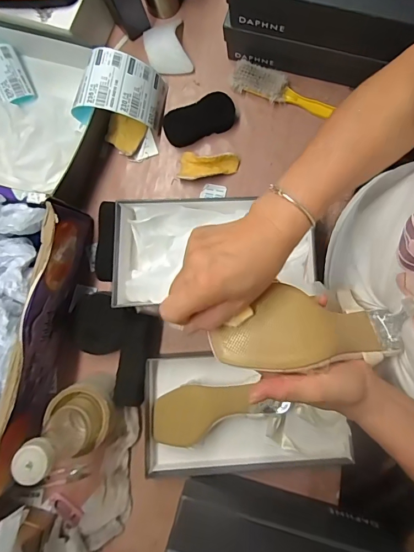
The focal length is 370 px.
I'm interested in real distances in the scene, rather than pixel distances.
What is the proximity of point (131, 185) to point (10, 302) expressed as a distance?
25.1 centimetres

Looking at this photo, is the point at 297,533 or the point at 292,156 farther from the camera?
the point at 292,156

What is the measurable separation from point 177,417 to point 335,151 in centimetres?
45.7

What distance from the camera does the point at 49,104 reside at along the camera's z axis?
0.599 metres

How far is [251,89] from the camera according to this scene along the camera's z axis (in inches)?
23.58

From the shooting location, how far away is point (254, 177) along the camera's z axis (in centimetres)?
62.1

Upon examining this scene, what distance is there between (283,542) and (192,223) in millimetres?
427

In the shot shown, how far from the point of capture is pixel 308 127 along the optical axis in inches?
23.97

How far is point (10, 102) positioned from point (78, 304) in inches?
14.59

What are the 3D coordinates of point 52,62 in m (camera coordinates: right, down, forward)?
(-0.284, -0.403, 0.651)

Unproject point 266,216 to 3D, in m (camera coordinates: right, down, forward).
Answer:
(0.054, -0.057, 0.315)

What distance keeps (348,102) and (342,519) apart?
56.1cm

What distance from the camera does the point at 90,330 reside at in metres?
0.612

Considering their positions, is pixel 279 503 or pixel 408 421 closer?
pixel 408 421

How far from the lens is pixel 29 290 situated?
52.0cm

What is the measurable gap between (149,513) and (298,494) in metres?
0.226

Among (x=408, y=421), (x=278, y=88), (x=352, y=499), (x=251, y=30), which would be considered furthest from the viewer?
(x=352, y=499)

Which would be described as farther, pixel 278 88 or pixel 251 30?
pixel 278 88

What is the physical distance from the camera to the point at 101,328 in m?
0.617

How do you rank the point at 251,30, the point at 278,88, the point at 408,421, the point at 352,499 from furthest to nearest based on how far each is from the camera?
the point at 352,499
the point at 278,88
the point at 251,30
the point at 408,421

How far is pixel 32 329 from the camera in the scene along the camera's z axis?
1.775 feet

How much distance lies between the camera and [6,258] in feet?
1.729

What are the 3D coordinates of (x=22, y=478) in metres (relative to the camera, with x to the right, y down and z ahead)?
(-0.189, 0.200, 0.472)
